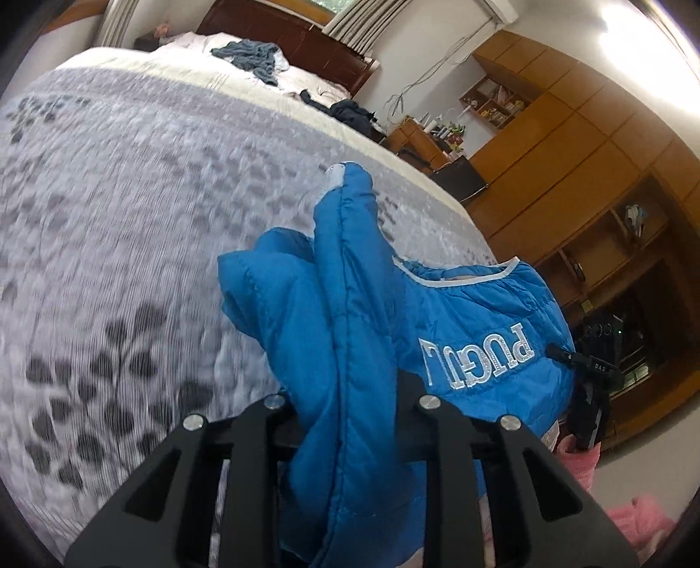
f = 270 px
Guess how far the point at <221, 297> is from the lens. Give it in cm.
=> 20.1 centimeters
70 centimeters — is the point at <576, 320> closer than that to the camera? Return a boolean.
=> False
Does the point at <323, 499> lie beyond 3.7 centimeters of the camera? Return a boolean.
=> True
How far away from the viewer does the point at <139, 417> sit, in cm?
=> 11.5 centimeters
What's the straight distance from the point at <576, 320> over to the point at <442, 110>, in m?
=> 2.761 meters
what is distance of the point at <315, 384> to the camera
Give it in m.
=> 0.077 meters
